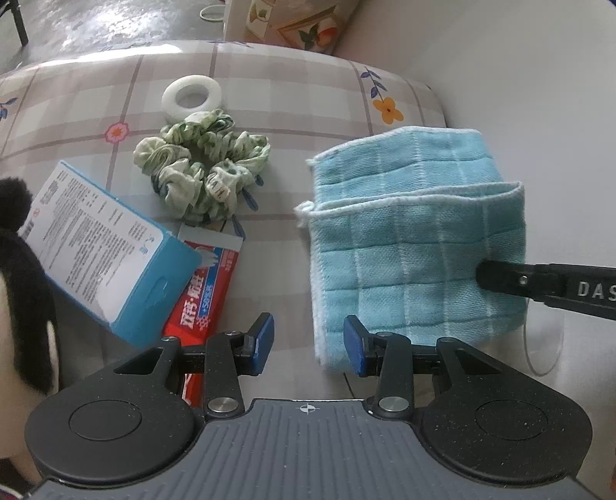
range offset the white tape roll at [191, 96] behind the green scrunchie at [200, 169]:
3 cm
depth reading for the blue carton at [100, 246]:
13 cm
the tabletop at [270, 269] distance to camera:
19 cm
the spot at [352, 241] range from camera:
18 cm
